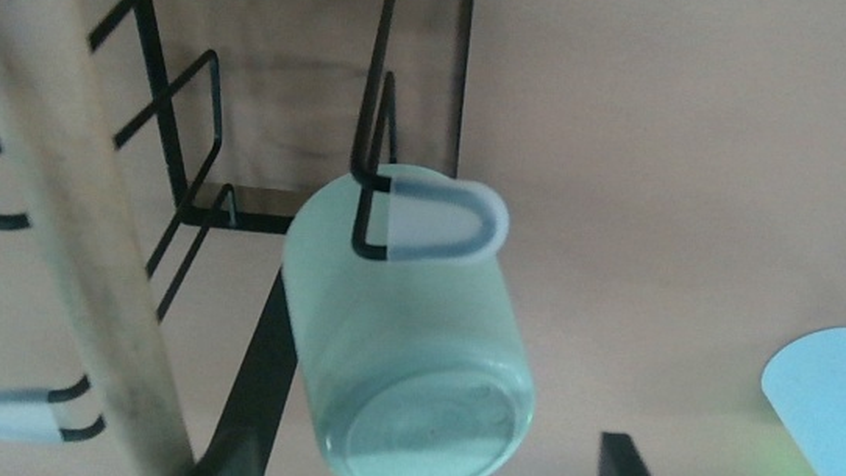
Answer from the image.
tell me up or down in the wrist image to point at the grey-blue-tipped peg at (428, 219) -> Up.
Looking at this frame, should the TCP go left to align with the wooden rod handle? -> Yes.
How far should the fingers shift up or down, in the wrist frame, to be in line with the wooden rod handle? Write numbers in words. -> Three inches up.
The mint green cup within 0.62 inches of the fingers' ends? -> No.
